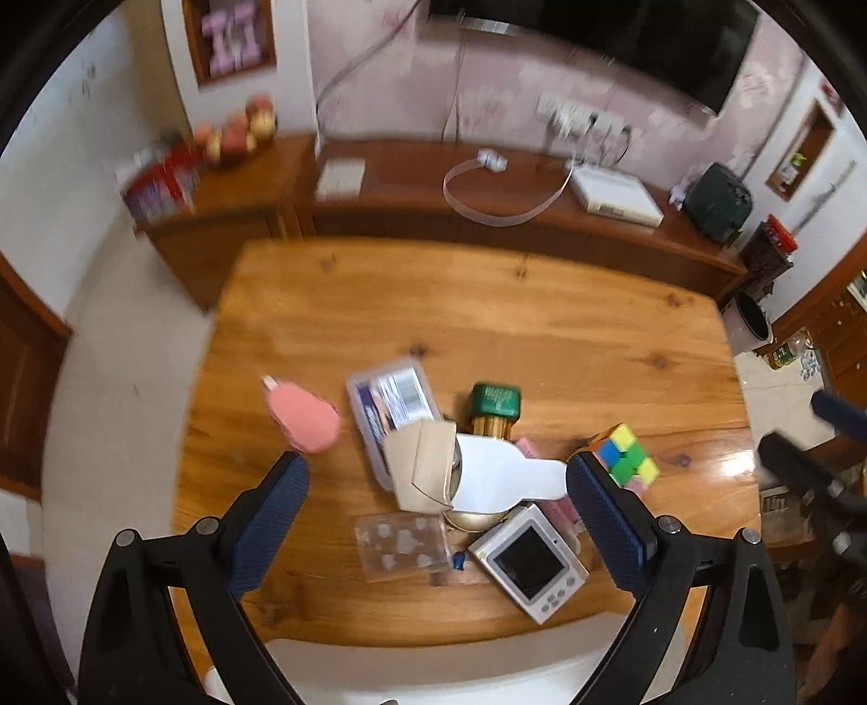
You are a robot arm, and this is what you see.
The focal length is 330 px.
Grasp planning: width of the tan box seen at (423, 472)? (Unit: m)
0.039 m.
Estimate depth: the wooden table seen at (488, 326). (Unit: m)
0.299 m.
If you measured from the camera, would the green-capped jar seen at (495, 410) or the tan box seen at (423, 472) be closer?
The tan box.
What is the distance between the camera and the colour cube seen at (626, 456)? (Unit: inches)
8.2 in.
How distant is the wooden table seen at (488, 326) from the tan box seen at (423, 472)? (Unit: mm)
160 mm.
